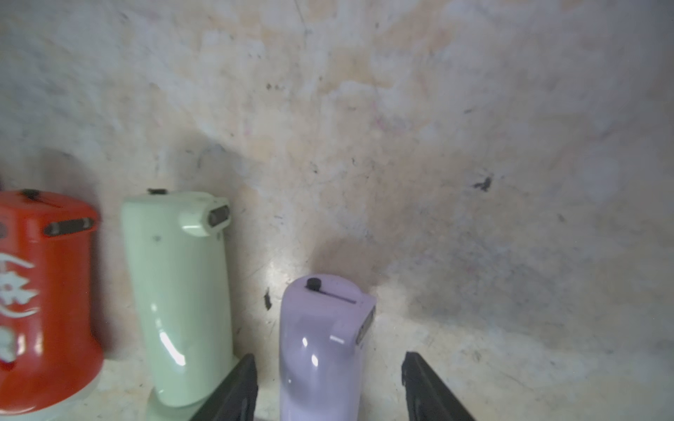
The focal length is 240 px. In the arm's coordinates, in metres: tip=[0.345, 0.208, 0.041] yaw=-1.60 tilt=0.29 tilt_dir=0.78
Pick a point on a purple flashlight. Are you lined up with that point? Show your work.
Purple flashlight: at (320, 346)
Going straight down, the gripper lands at: (334, 359)
Offset right in the picture ~ -0.003 m
Offset up in the picture ~ 0.013 m
Picture right, in the arm's axes = (cos(yaw), sin(yaw)) = (cos(-1.60), sin(-1.60)) = (-0.029, -1.000)
Picture up, in the arm's axes = (-sin(yaw), cos(yaw)) = (1.000, -0.029)
Move = offset right * picture right + offset up * picture up = -0.003 * (-0.029, -1.000) + 0.013 * (1.000, -0.029) = (0.013, 0.003) m
Target = tip + move = (0.345, 0.208) + (0.013, 0.003) = (0.358, 0.211) m
Length of the move = sqrt(0.013**2 + 0.003**2) = 0.013 m
Lined up (within 0.02 m)? 0.013 < 0.02, so yes
